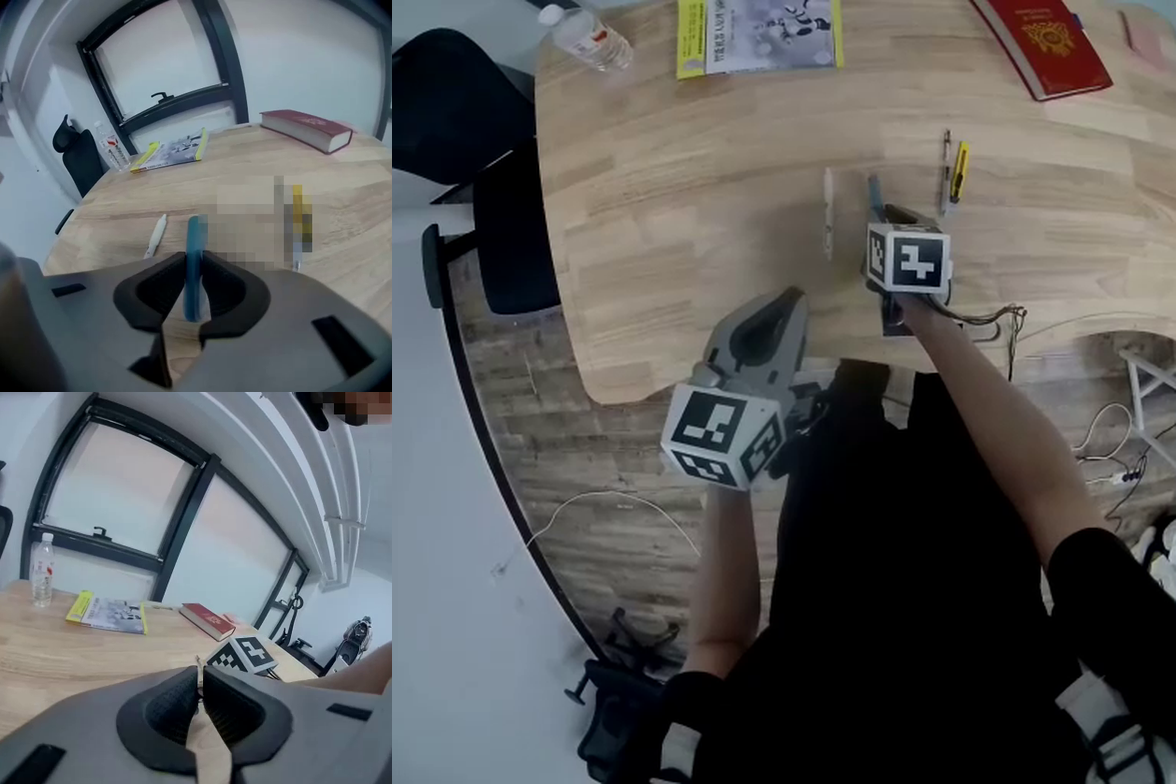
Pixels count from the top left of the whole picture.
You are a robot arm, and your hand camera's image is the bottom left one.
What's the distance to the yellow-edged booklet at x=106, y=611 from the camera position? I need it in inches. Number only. 18.1
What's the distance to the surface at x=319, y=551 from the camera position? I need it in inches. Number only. 69.8
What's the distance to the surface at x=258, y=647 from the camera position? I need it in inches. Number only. 7.8
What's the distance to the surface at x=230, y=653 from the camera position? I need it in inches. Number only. 7.2
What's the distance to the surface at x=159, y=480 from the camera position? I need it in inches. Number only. 32.2
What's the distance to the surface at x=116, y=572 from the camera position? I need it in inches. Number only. 35.8
